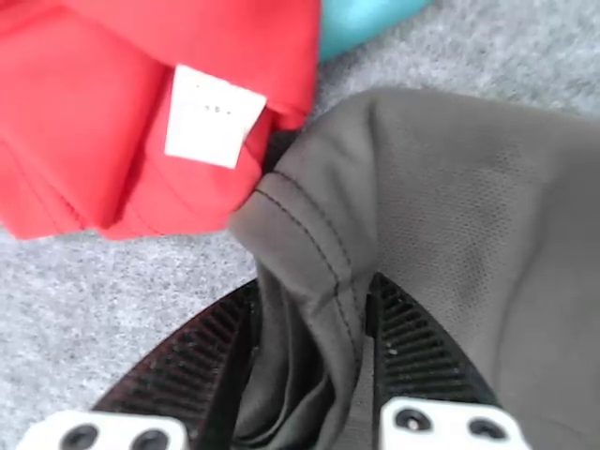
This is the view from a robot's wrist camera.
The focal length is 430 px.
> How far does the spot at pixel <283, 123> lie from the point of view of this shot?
Roughly 103 millimeters.
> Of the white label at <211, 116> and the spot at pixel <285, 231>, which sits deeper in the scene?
The spot at pixel <285, 231>.
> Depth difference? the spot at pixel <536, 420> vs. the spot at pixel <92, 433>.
Roughly 67 millimeters.
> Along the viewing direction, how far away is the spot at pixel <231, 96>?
Roughly 82 millimeters.
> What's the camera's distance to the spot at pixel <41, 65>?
Roughly 92 millimeters.
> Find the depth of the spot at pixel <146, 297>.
Roughly 146 millimeters.
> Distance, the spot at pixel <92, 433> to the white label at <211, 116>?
Roughly 60 millimeters.
